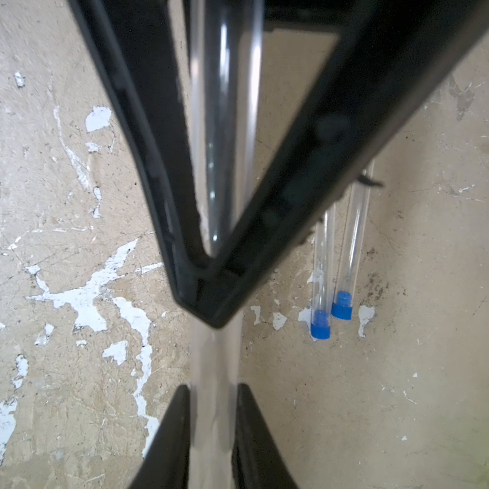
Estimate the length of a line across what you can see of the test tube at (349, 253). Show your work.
Real size ≈ 11.1 cm
Edges: (340, 318), (360, 184)
Apparent size = √((360 - 340)² + (318 - 184)²) = 135 px
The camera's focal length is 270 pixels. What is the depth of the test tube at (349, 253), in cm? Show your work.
Distance from the camera = focal length × real size / apparent size = 270 × 11.1 / 135 = 22.2 cm
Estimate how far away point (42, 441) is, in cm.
18.0
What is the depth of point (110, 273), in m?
0.18
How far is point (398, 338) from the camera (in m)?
0.28
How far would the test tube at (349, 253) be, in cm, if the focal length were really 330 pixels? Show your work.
Distance from the camera = focal length × real size / apparent size = 330 × 11.1 / 135 = 27.1 cm
